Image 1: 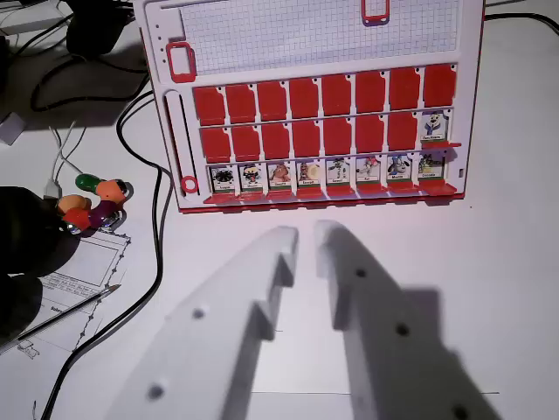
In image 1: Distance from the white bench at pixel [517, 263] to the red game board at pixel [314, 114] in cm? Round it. 24
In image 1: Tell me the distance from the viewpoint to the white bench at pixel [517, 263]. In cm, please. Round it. 29
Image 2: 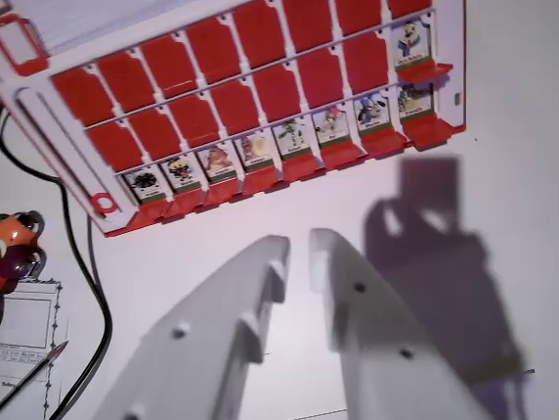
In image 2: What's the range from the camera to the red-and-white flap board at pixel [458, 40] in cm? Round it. 22
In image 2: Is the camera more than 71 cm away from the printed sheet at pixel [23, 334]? nope
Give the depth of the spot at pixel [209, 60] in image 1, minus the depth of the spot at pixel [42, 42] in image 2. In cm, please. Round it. 8
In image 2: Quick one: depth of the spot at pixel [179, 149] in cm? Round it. 25
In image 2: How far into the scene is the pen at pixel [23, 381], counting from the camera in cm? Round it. 29
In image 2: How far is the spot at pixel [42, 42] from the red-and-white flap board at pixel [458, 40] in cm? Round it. 26
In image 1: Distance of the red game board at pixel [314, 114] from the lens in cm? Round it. 30
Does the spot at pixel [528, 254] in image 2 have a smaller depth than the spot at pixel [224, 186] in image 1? yep
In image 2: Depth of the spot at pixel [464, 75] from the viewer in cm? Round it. 24
